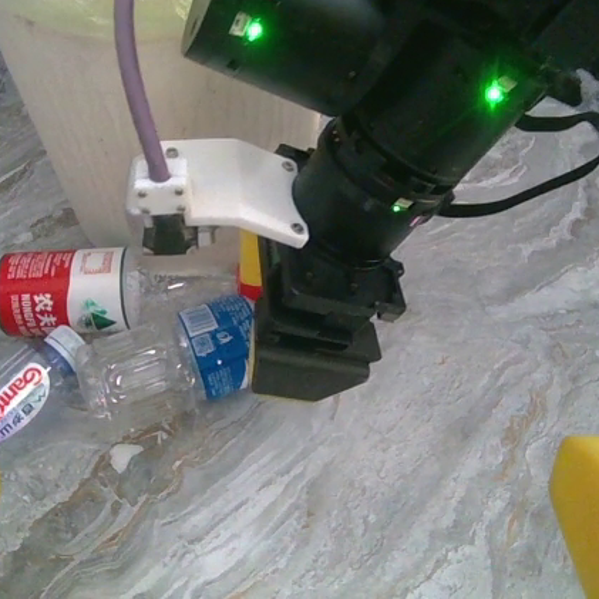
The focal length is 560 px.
If the red label located at <32, 279> slides right in the image, does the sideways gap between it and the blue label located at <218, 327> get smaller?
yes

Is this statement true or false: the red label located at <32, 279> is not to the left of the blue label located at <218, 327>?
false

